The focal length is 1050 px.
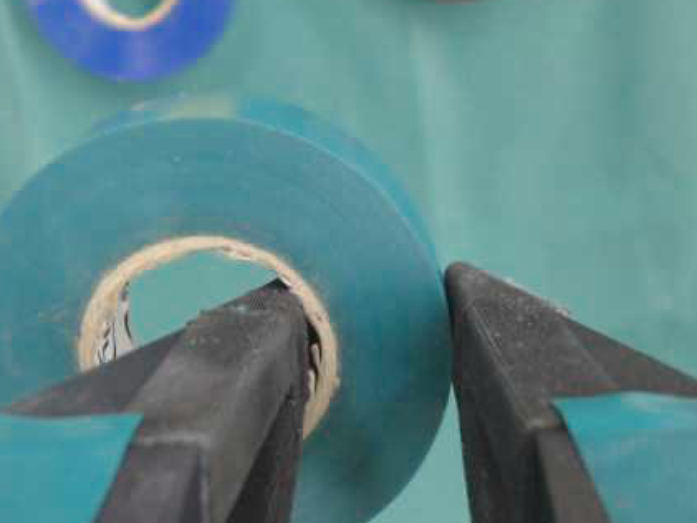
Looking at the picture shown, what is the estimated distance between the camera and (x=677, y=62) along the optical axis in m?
0.404

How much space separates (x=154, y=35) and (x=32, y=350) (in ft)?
0.836

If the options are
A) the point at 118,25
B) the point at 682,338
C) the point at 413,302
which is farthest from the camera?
the point at 682,338

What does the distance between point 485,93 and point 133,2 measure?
0.138 meters

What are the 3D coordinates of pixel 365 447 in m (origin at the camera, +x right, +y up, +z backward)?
(0.002, -0.028, -0.156)

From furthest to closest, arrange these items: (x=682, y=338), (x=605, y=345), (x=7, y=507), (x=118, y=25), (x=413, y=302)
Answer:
1. (x=682, y=338)
2. (x=118, y=25)
3. (x=413, y=302)
4. (x=605, y=345)
5. (x=7, y=507)

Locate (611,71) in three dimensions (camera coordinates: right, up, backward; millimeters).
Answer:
(102, 73, -405)

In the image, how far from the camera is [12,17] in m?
0.401

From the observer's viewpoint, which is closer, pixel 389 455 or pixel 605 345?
pixel 605 345

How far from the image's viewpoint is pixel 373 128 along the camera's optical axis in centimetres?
40.9

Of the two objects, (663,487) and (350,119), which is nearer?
(663,487)

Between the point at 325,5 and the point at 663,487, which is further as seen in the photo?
the point at 325,5

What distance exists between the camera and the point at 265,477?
0.124 m

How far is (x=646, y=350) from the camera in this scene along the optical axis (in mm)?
427

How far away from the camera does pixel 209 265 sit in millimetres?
419

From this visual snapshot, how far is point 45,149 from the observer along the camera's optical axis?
410mm

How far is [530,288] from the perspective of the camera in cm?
42.2

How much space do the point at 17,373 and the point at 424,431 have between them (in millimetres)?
59

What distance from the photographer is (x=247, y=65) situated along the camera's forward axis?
40.4cm

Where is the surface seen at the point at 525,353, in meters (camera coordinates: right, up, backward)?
(0.020, -0.010, -0.117)

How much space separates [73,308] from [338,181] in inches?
1.63

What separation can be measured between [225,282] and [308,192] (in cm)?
28.0
